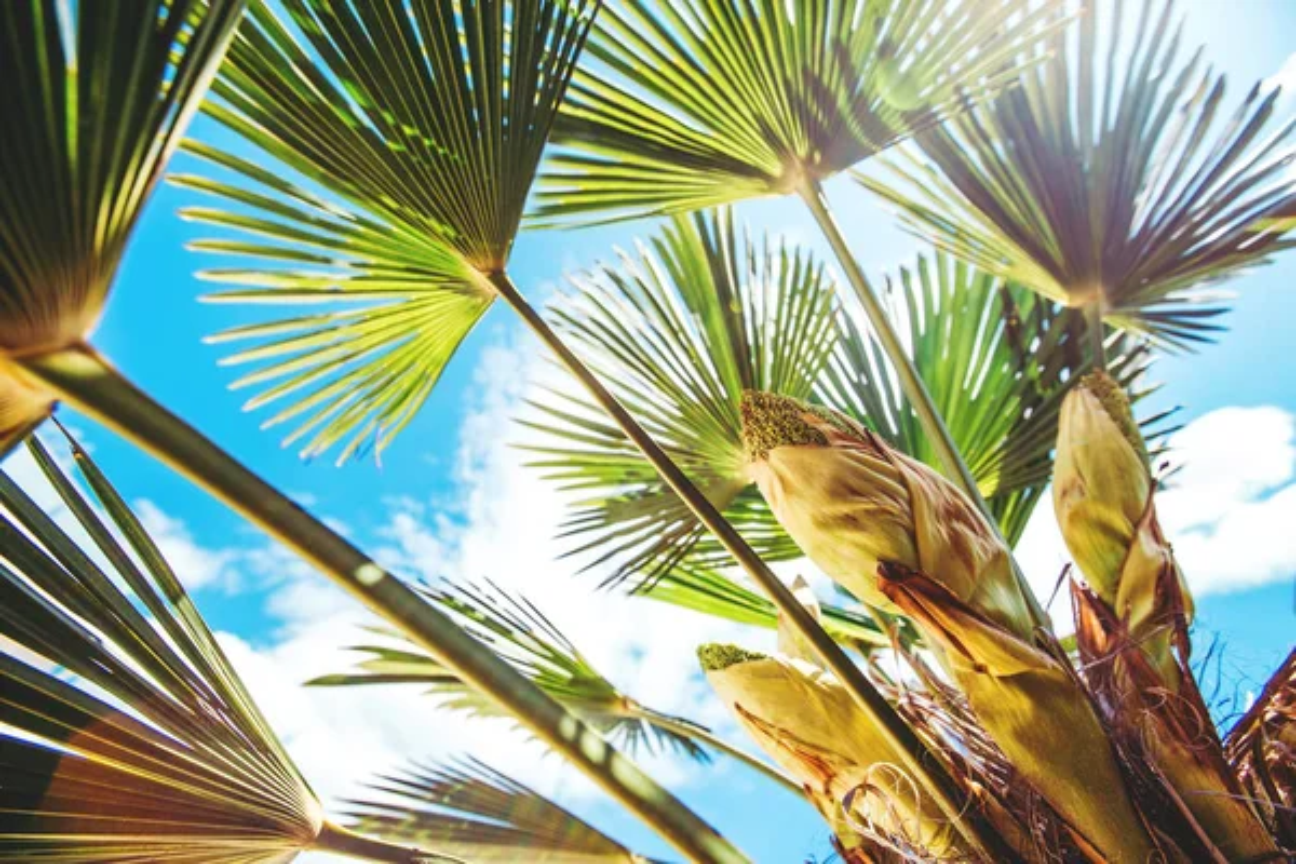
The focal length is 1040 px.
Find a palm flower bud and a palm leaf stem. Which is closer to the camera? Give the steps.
Palm flower bud: pixel (1117, 519), depth ~ 83.6 cm
Palm leaf stem: pixel (908, 374), depth ~ 100.6 cm
Depths: 83.6 < 100.6
Closer: palm flower bud
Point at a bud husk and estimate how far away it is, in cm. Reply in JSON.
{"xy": [1141, 614], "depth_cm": 79.7}
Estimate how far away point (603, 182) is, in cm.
117.2
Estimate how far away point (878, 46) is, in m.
1.098
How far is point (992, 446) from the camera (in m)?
1.344
